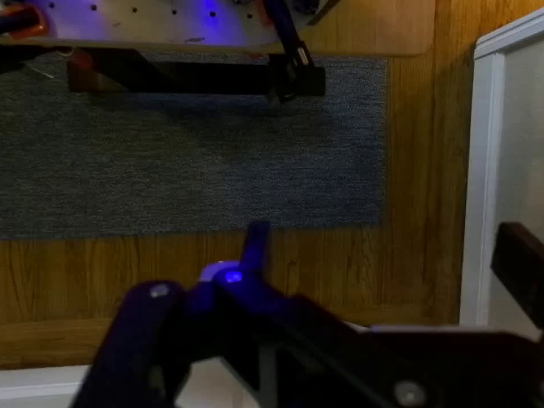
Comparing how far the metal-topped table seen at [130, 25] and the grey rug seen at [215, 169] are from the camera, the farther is the grey rug.
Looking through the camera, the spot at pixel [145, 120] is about 1.21 m away.
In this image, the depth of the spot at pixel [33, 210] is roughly 1.22 m.
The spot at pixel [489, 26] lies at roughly 1.28 m from the camera.
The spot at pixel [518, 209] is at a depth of 1.15 m.
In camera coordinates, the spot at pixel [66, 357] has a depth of 1.28 m.
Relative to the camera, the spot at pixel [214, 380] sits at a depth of 1.19 m.
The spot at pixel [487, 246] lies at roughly 1.27 m from the camera.
